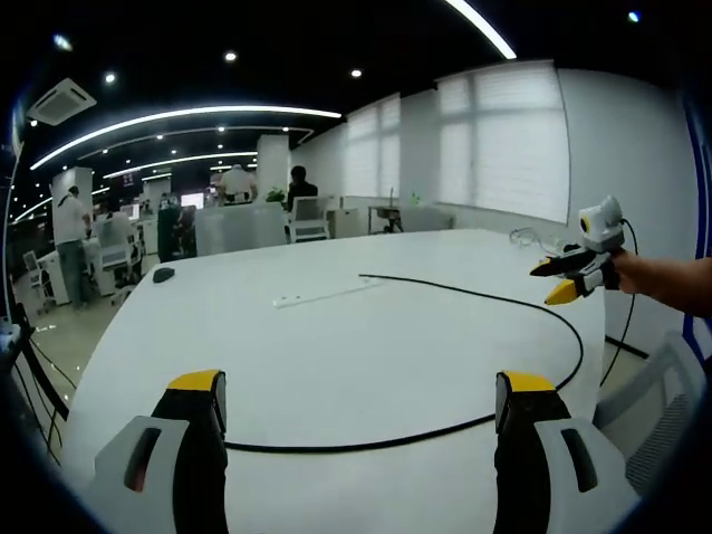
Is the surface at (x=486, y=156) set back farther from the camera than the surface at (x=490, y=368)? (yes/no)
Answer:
yes
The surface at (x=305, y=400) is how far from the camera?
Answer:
I'd estimate 254 millimeters.
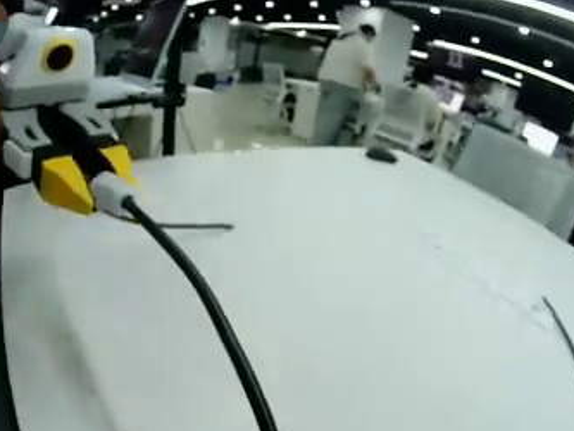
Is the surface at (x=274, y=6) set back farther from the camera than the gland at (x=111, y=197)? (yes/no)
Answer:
yes
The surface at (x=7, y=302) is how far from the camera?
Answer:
I'd estimate 272 millimeters.
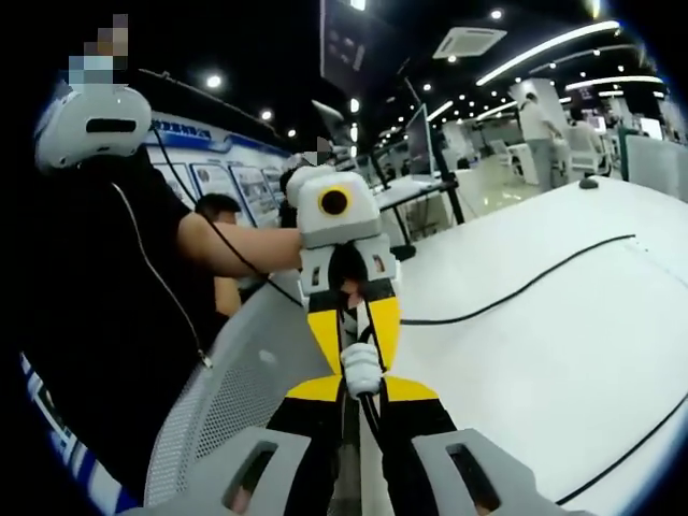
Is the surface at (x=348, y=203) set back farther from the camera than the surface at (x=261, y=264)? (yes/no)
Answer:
no
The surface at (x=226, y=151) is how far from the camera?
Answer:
I'd estimate 2246 millimeters.
